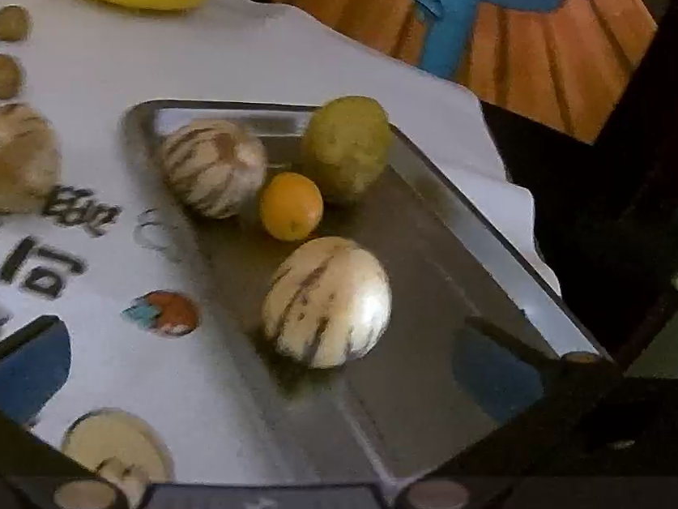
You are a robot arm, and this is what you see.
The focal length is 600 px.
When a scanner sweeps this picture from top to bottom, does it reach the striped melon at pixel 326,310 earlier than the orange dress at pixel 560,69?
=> No
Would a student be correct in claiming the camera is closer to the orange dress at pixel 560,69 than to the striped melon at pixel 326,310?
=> No
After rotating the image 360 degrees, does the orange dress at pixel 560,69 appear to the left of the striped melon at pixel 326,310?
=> No
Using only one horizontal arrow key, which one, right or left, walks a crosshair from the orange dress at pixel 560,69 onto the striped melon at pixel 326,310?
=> Left
